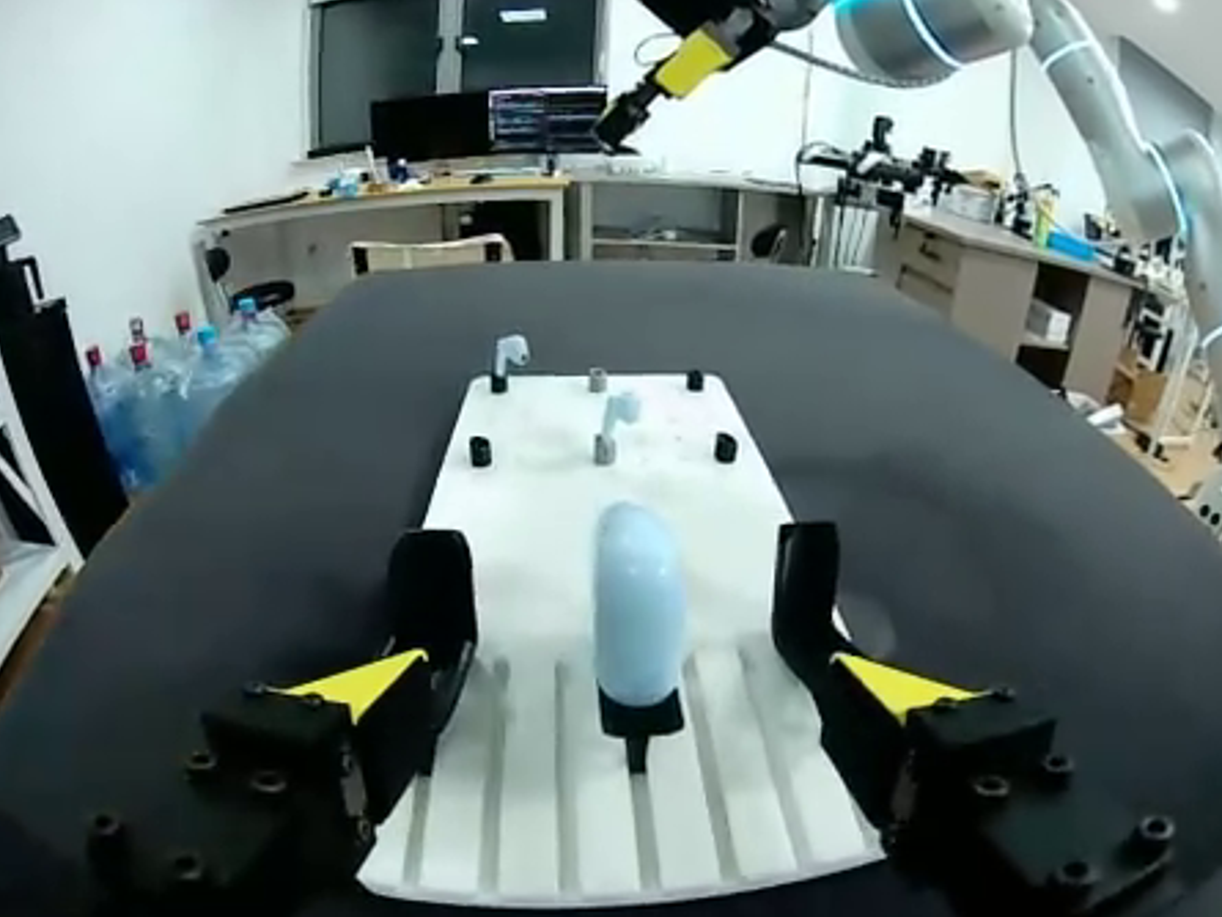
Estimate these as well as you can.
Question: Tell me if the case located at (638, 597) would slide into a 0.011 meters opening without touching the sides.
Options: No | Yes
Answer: No

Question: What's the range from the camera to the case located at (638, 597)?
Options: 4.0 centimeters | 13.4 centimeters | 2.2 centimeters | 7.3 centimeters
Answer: 13.4 centimeters

